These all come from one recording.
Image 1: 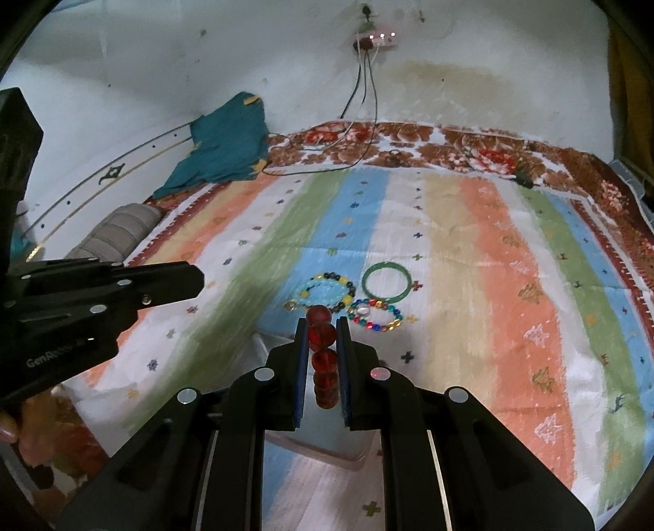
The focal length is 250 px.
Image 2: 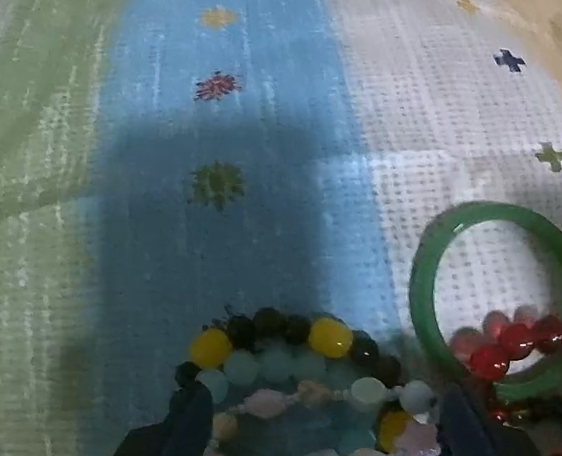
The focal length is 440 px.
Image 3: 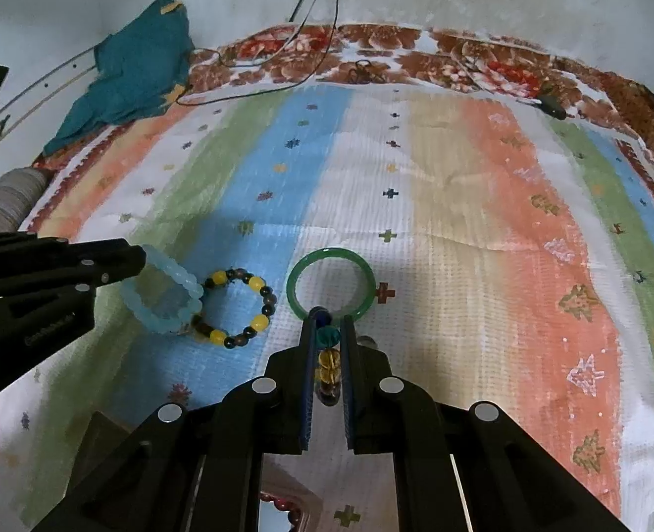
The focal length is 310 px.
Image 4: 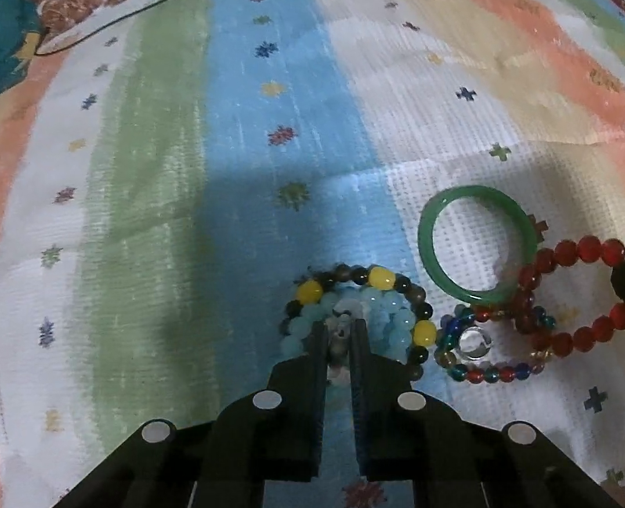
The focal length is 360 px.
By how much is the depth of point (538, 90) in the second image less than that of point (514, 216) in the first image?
10.1in
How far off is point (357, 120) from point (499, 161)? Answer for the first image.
~23.0in
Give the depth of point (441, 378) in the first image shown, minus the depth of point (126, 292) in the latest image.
1.3in
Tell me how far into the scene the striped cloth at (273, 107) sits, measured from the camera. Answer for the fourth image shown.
~10.0in
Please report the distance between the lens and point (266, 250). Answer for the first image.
~18.1in
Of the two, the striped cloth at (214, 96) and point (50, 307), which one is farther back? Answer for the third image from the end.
The striped cloth at (214, 96)
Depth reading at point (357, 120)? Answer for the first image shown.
~35.9in
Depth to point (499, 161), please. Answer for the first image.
~24.9in
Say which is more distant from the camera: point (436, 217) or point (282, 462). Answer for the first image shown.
Point (436, 217)
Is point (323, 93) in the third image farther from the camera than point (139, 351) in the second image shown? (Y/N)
Y
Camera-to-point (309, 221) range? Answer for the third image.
~11.8in
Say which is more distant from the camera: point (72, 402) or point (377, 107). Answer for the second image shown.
Point (377, 107)
